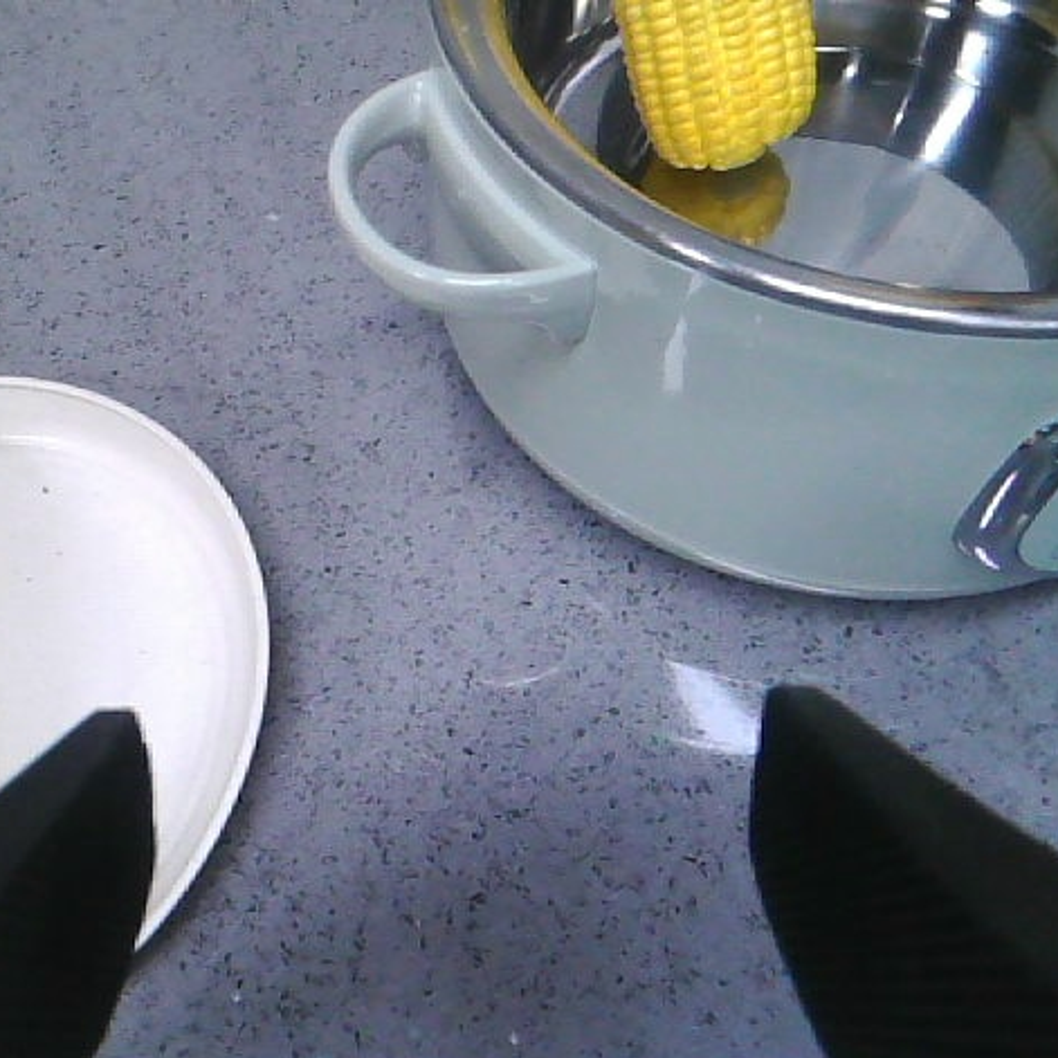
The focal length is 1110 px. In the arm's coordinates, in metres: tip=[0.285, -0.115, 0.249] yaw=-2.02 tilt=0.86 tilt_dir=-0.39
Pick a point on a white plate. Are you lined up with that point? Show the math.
White plate: pixel (95, 587)
Going straight down, the gripper lands at: (483, 944)
Error right in the image ≈ -0.112 m
Error up in the image ≈ 0.098 m
Image right, in the arm's axes = (cos(yaw), sin(yaw)) = (cos(-2.02), sin(-2.02)) = (-0.434, -0.901)
Image up, in the arm's axes = (-sin(yaw), cos(yaw)) = (0.901, -0.434)
Move = error right · image right + error up · image up = -0.112 · (-0.434, -0.901) + 0.098 · (0.901, -0.434) = (0.137, 0.058) m
Goal = tip + move = (0.285, -0.115) + (0.137, 0.058) = (0.422, -0.057) m
Distance to move = √(0.137² + 0.058²) = 0.149 m
Lined up (within 0.02 m)? 0.149 ≥ 0.02, so no
